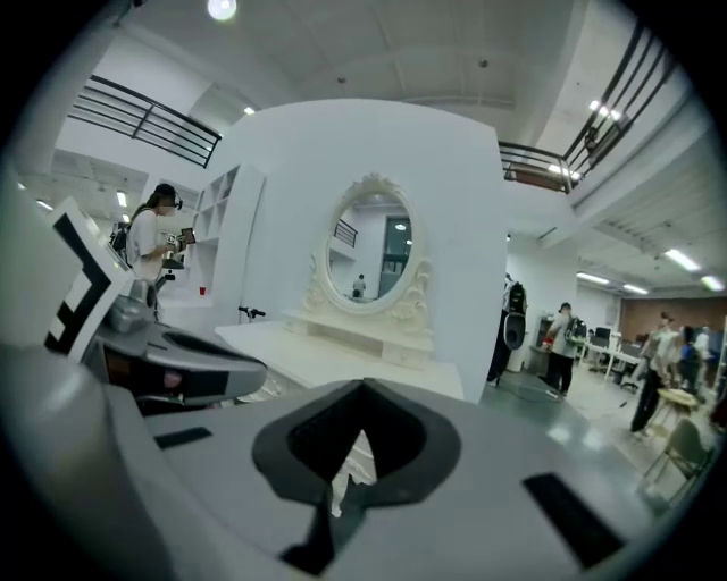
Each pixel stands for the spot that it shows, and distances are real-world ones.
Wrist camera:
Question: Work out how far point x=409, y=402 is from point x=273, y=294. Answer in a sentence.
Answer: It comes to 1.178 m.

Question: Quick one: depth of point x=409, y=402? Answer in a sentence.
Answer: Point x=409, y=402 sits about 0.073 m away.

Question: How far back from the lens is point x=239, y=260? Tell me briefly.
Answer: Roughly 1.123 m.

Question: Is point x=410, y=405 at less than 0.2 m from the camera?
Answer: Yes

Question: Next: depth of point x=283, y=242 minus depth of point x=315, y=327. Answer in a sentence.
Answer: Point x=283, y=242 is farther by 0.213 m.

